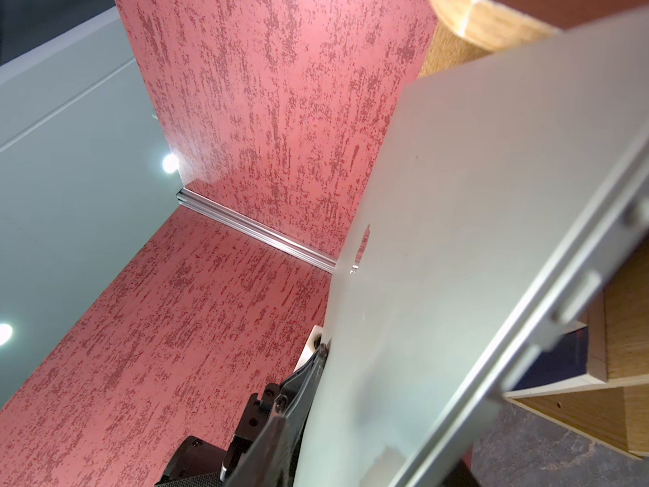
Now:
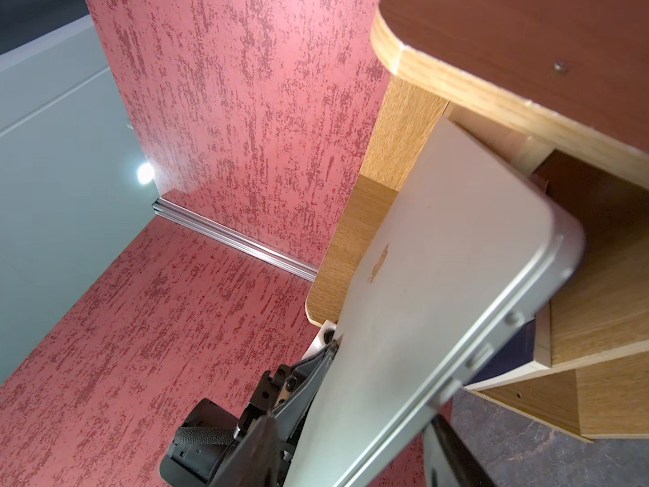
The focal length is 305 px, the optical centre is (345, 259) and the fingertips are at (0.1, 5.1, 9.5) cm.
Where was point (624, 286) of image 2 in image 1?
out of view
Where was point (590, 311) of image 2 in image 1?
out of view
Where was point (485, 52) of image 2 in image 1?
[576, 6]
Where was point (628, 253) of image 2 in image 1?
out of view
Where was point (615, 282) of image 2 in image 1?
out of view
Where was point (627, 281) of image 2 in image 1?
out of view
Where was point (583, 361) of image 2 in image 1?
out of view
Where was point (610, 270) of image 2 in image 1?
out of view
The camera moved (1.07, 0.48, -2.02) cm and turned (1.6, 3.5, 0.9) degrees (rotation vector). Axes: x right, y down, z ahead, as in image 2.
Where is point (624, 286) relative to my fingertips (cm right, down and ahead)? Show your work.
Match in image 1: out of view, so can't triangulate
Depth: about 22.9 cm
Right of the camera: about 21.1 cm
Down from the camera: about 1.9 cm
From the fingertips = (right, down, depth) - fingertips = (21.1, 1.9, 22.9) - (0.1, 5.1, 9.5) = (21.0, -3.2, 13.4) cm
Would the fingertips close on that exact spot? no
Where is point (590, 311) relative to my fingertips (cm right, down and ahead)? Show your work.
Match in image 1: out of view, so can't triangulate
Depth: about 25.0 cm
Right of the camera: about 20.2 cm
Down from the camera: about 4.0 cm
From the fingertips = (right, down, depth) - fingertips = (20.2, 4.0, 25.0) - (0.1, 5.1, 9.5) = (20.1, -1.1, 15.5) cm
Would the fingertips close on that exact spot? no
